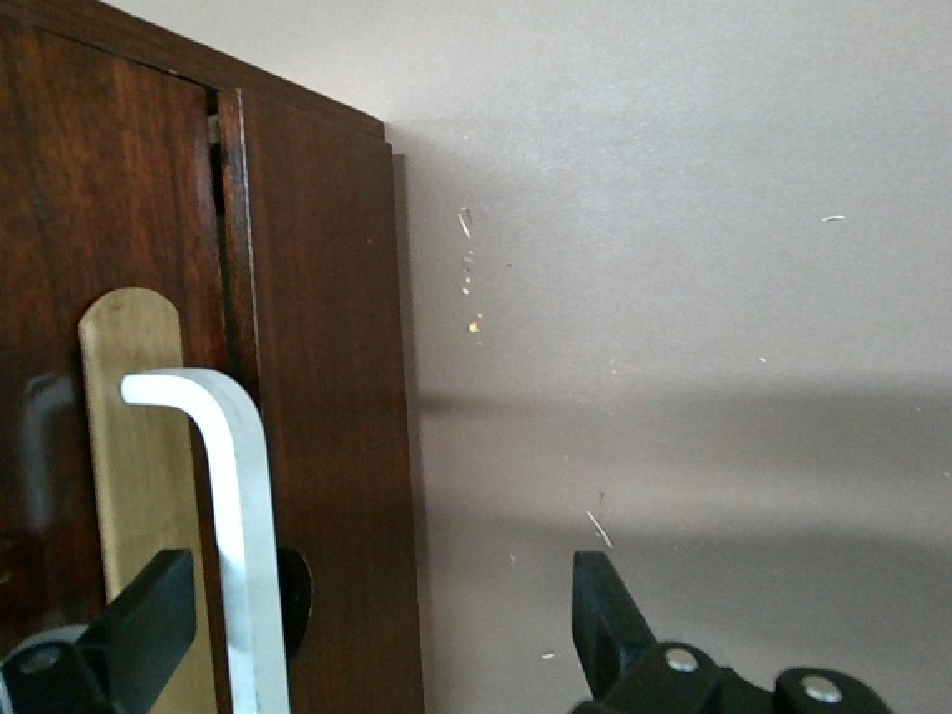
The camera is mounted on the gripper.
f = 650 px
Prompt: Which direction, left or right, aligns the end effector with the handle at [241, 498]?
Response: left

